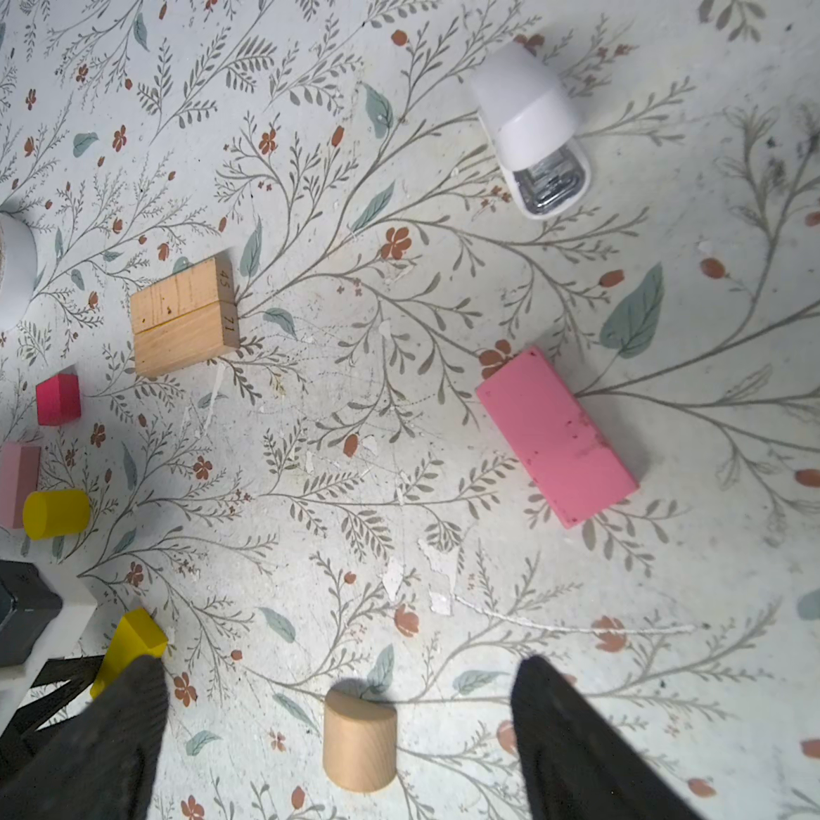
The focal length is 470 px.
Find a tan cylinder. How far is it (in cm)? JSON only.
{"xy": [361, 731], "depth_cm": 20.7}
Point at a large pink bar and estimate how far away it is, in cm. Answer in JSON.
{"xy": [553, 437], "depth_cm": 17.5}
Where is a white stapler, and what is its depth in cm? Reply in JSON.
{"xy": [532, 146], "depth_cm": 15.9}
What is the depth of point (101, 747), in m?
0.071
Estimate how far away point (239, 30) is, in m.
0.288
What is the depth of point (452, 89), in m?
0.218
